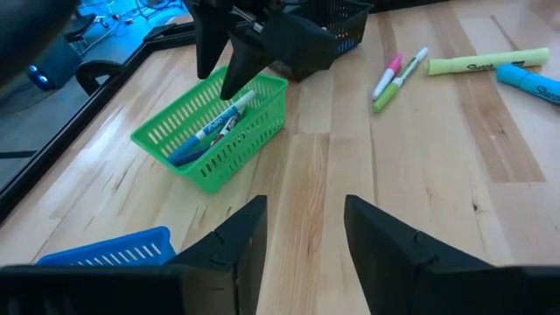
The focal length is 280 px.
* **lens-to-surface at [296, 97] distance:** 14.9 inches.
* **the surface at [514, 294] z distance from camera:** 1.5 inches.
* **nearer to lens (the surface at [234, 220] / the surface at [110, 50]):** The surface at [234, 220].
* **the surface at [136, 168] depth:** 14.2 inches.
* **the surface at [203, 22] depth from viewpoint:** 10.3 inches.
